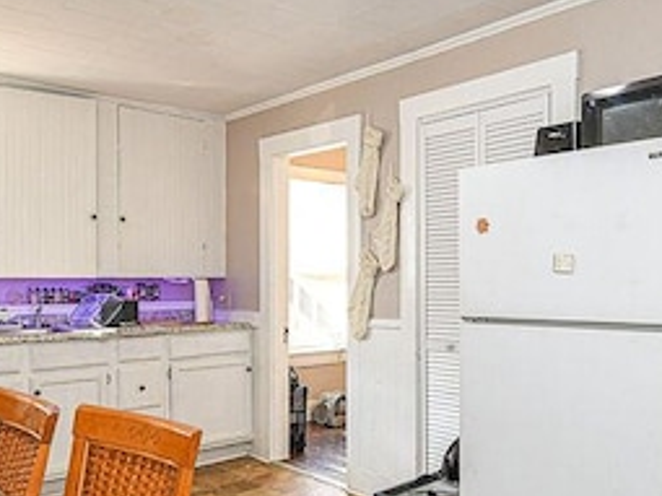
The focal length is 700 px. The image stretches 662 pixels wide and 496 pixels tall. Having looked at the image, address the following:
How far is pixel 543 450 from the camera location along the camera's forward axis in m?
2.16

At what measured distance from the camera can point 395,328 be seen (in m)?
3.87

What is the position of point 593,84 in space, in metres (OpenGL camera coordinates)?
(1.14, 0.70, -2.99)

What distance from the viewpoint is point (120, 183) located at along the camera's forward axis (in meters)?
4.97

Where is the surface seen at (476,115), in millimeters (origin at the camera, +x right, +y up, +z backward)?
(737, 649, -3494)

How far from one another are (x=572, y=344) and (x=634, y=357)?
21 centimetres

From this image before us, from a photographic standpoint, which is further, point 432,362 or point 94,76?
point 94,76

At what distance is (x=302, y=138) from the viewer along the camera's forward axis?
15.3 ft

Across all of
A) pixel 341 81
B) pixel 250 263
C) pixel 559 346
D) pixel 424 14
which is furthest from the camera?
pixel 250 263

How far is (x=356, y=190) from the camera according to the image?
4.16 metres

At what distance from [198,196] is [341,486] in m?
2.36

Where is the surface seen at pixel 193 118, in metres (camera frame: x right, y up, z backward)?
(-0.97, 0.93, -5.33)

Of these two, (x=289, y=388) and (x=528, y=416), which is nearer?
(x=528, y=416)

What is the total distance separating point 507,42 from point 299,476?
9.65 ft

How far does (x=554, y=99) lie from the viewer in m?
3.12

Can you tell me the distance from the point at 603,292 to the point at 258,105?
350 centimetres

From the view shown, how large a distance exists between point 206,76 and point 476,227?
2.51 m

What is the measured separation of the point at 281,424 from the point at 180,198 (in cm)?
178

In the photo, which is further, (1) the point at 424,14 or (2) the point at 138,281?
(2) the point at 138,281

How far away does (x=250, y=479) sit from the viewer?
4.56 m

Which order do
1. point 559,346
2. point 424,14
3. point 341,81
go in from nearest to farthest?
point 559,346, point 424,14, point 341,81

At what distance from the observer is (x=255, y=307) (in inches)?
201

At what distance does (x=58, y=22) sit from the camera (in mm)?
3506
